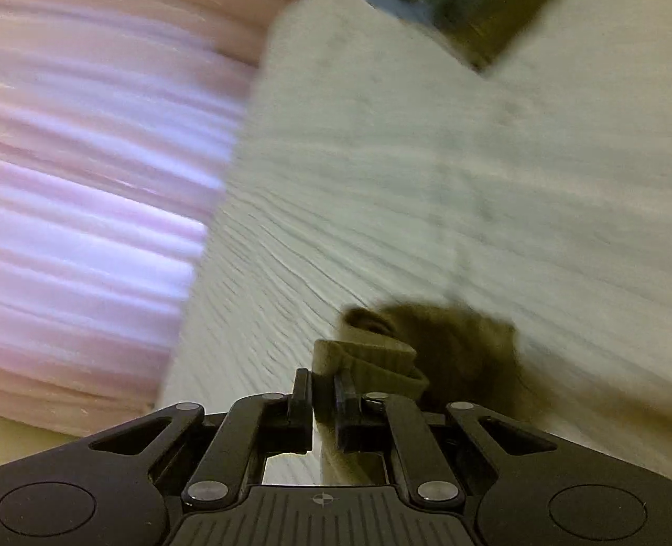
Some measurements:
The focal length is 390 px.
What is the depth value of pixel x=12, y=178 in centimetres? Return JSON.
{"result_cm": 112.2}
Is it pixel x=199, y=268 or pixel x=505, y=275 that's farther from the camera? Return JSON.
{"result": "pixel x=199, y=268"}
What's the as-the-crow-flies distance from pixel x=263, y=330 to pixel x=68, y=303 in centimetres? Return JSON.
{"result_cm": 134.0}
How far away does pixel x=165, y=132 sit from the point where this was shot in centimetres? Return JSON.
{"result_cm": 136.8}
